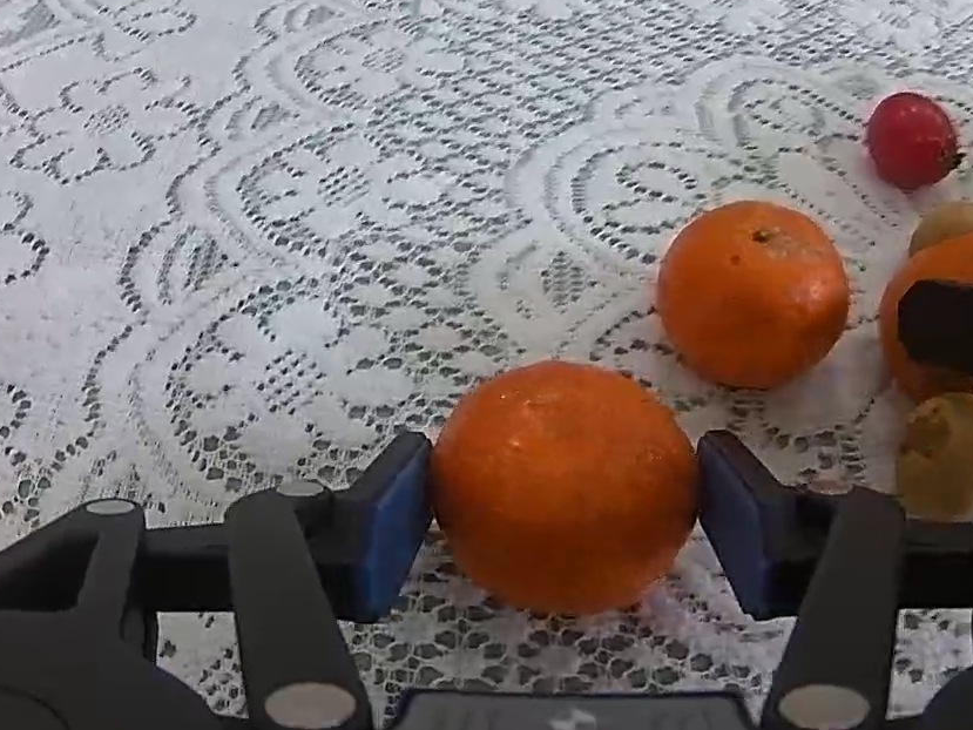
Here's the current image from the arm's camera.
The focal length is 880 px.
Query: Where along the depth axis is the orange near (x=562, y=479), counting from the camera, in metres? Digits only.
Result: 0.131
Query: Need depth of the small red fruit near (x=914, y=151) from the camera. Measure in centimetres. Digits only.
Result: 25.8
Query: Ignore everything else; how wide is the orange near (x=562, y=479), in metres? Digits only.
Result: 0.043
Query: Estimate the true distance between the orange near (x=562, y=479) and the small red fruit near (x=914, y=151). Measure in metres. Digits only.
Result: 0.179
